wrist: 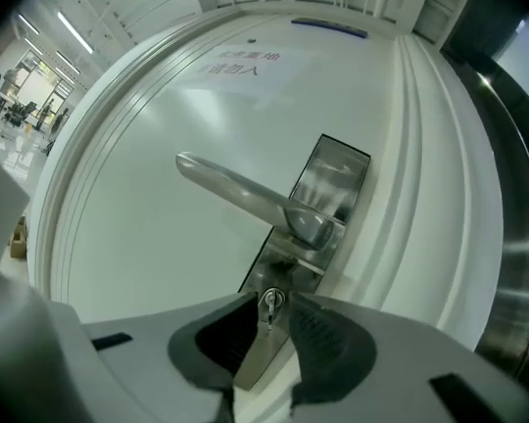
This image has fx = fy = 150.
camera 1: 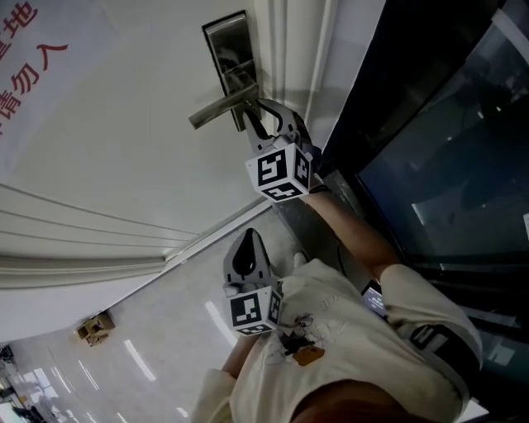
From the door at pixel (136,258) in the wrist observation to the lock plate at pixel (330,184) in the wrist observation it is 27.0 cm.
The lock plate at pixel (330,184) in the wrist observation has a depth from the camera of 15.0 cm.
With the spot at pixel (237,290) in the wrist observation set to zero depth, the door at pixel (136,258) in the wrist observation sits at 2.9 cm.
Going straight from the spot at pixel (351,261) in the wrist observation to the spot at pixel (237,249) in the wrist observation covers 11.4 cm.
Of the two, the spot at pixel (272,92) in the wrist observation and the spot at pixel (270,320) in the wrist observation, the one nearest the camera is the spot at pixel (270,320) in the wrist observation.
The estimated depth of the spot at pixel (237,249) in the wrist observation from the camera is 15.0 cm.
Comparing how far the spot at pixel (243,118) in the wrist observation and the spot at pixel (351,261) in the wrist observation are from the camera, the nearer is the spot at pixel (351,261) in the wrist observation.
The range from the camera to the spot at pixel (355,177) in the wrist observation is 14.8 cm.
